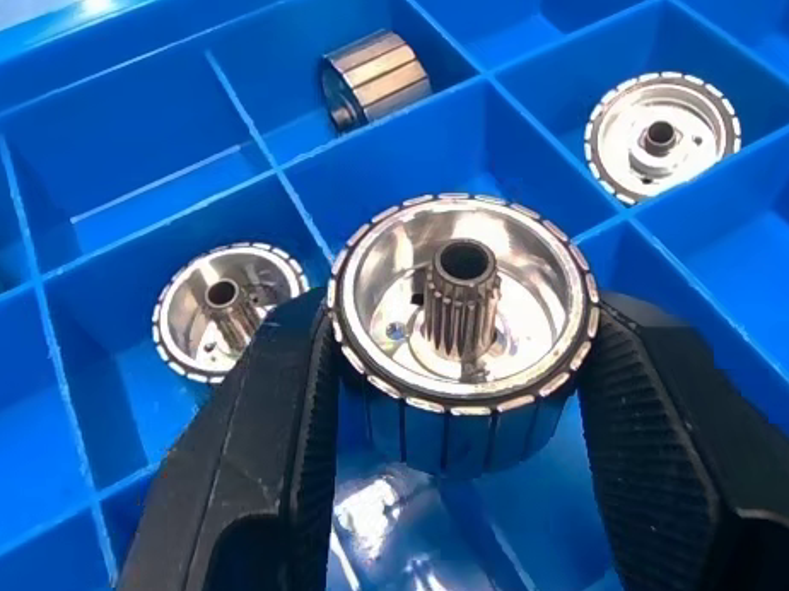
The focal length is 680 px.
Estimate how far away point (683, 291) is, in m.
0.125
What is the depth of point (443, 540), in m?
0.129
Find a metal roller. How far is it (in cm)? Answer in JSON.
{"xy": [463, 301], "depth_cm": 8.2}
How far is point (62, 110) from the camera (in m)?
0.156
